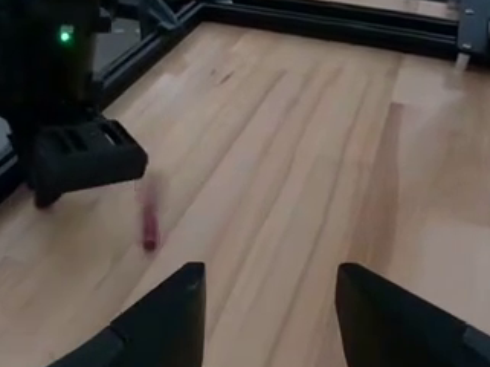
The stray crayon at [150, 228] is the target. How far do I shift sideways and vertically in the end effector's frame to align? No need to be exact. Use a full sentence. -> Move 70 millimetres to the left and 80 millimetres down.
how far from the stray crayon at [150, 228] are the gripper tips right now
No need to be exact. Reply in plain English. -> Distance from the fingertips to the stray crayon at [150, 228]: 246 millimetres.
